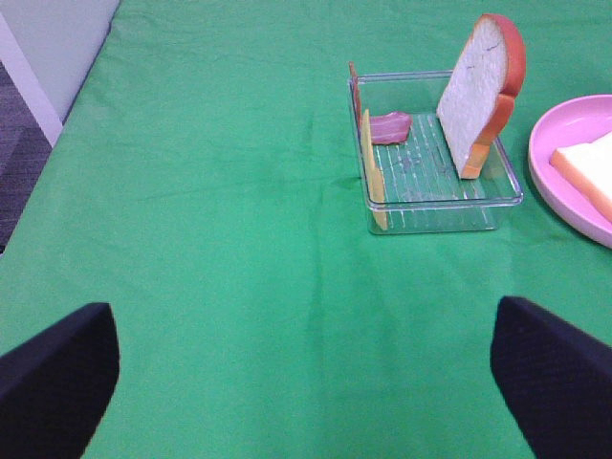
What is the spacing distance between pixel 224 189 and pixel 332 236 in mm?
124

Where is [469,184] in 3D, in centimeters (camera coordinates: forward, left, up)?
(47.6, -16.7, 2.5)

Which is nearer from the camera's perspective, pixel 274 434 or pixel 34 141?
pixel 274 434

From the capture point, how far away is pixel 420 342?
1.220ft

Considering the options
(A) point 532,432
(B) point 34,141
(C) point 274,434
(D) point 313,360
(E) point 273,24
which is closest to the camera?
(A) point 532,432

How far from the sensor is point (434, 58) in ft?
2.03

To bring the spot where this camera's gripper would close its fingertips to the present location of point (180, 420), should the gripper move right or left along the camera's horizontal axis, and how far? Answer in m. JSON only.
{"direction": "left", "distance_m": 0.089}

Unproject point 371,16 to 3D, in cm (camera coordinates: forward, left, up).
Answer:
(69.2, -9.8, 27.9)

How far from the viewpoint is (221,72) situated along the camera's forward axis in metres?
0.61

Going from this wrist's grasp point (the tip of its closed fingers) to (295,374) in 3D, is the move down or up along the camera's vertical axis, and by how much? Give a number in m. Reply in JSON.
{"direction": "down", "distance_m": 0.094}

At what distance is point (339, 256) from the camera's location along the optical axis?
16.74 inches

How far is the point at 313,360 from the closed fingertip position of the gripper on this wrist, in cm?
25.9

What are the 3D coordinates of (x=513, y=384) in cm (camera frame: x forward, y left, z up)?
(11.2, -4.9, -4.1)

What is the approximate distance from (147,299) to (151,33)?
1.416 feet

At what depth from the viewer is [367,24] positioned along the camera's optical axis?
67.8 cm

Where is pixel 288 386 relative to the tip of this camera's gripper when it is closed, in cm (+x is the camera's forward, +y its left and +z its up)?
(23.2, 1.2, -10.1)

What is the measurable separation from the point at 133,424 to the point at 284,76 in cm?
42.6

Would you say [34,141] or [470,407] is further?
[34,141]

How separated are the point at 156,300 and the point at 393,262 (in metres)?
0.21

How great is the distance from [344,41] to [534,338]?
0.61m

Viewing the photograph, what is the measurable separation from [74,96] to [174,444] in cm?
44.2

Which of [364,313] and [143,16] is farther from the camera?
[143,16]

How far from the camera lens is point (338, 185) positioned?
0.48m

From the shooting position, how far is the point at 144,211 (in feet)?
1.52

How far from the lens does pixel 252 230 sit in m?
0.45

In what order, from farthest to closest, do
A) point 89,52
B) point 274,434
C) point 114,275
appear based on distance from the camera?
point 89,52 > point 114,275 > point 274,434

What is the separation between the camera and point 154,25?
68.9cm
